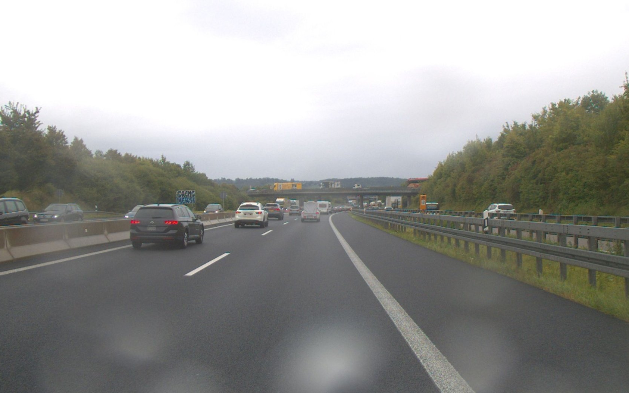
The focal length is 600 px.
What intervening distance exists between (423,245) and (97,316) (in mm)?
17593

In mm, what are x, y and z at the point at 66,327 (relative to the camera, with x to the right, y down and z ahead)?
(-3031, 1533, 7424)

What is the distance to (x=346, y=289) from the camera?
11.1 m

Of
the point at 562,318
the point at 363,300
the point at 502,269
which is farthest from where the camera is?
the point at 502,269

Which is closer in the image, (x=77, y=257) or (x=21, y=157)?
(x=77, y=257)

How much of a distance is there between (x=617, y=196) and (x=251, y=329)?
143ft

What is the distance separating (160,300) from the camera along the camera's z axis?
384 inches

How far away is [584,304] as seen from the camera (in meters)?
9.53

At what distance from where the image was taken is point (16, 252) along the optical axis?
609 inches

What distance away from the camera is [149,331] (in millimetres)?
7273

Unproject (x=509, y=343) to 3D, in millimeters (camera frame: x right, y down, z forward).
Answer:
(2206, 1588, 6756)

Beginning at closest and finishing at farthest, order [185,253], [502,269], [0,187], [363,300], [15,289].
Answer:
[363,300]
[15,289]
[502,269]
[185,253]
[0,187]

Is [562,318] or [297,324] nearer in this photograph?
[297,324]

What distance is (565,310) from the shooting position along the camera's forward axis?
905 centimetres

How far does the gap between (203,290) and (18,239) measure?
7707mm

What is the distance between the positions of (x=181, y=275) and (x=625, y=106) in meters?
44.8

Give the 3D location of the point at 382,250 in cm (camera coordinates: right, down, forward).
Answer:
(237, 178, 2084)

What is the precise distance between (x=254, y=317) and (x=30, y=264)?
9136mm

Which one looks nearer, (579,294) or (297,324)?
(297,324)

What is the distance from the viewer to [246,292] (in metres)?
10.7

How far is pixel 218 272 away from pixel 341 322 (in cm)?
635

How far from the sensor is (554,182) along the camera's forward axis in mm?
54638

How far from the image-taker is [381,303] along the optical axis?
31.3ft
